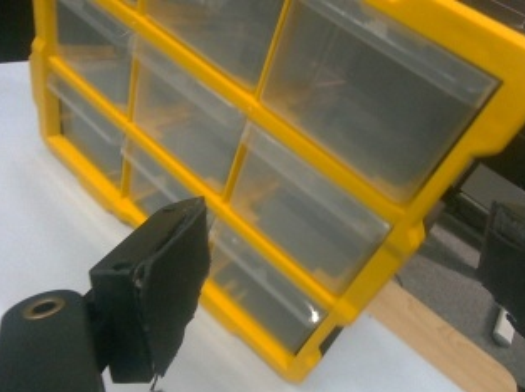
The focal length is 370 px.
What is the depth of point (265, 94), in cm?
23.2
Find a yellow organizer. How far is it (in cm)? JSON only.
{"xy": [307, 111], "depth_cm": 22.0}
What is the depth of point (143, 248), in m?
0.070
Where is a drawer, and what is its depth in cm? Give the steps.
Location: (327, 230)
Endpoints: (241, 168), (364, 261)
Size in pixels = √((364 − 241)² + (261 − 168)²) = 154 px
True size ≈ 11.1 cm
Distance from the camera = focal length × true size ÷ size in pixels = 370 × 11.1 ÷ 154 = 26.7 cm
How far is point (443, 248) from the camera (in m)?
1.672
